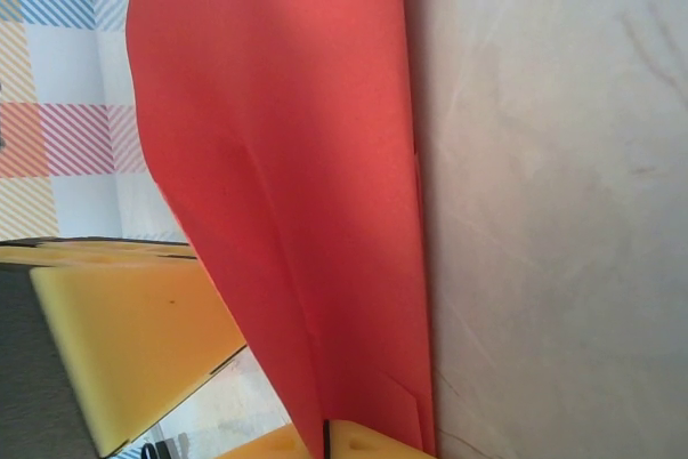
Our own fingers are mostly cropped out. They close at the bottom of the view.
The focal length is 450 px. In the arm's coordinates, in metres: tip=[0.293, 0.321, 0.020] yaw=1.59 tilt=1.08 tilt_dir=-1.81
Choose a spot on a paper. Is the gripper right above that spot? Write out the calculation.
Paper: at (273, 102)
Where the gripper would land: (368, 429)
Error right in the picture ≈ -0.009 m
Error up in the picture ≈ 0.068 m
Picture right, in the arm's axes = (cos(yaw), sin(yaw)) = (cos(1.59), sin(1.59)) = (-0.019, 1.000)
Picture up, in the arm's axes = (-sin(yaw), cos(yaw)) = (-1.000, -0.019)
Move = error right × picture right + error up × picture up = -0.009 × (-0.019, 1.000) + 0.068 × (-1.000, -0.019) = (-0.068, -0.010) m
Target = tip + move = (0.293, 0.321) + (-0.068, -0.010) = (0.225, 0.311) m
Distance to move = √((-0.068)² + (-0.010)²) = 0.069 m
Lined up (within 0.02 m)? 0.069 ≥ 0.02, so no
